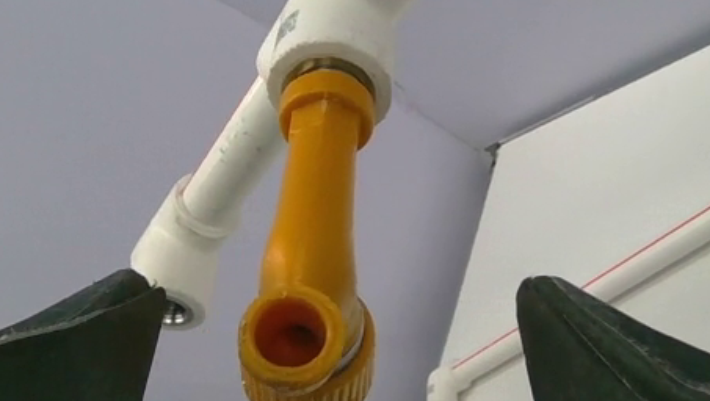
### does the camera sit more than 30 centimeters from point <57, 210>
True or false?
True.

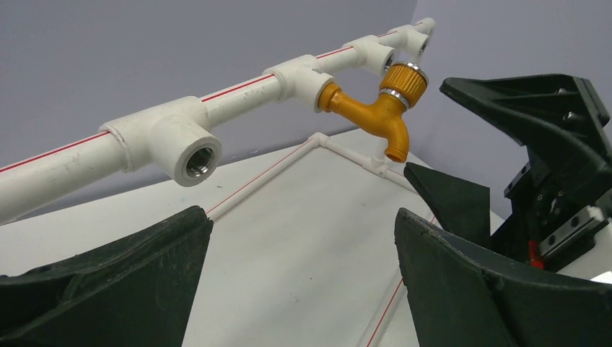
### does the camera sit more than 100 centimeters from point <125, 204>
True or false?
False.

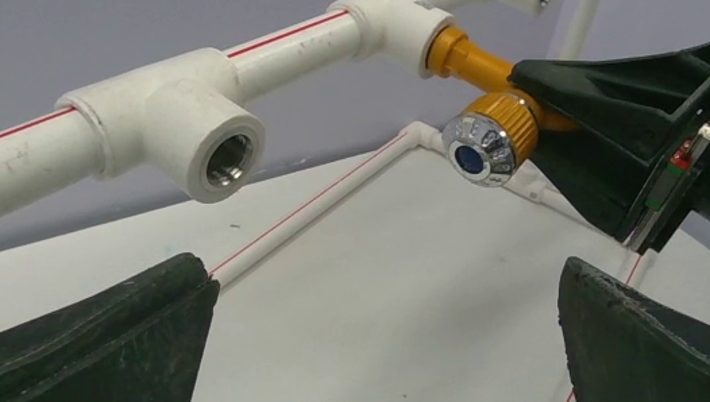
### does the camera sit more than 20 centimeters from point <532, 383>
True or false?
True.

